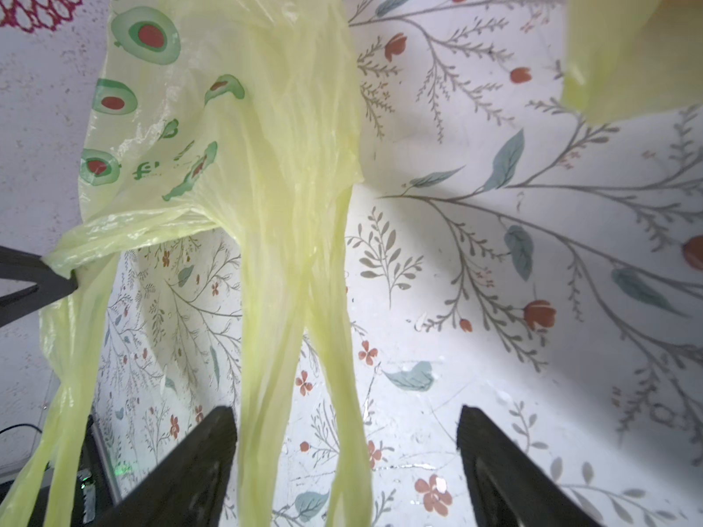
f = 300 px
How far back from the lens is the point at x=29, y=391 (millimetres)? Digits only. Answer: 551
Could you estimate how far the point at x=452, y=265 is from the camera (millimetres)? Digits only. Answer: 151
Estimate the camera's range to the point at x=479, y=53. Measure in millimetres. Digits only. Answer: 154
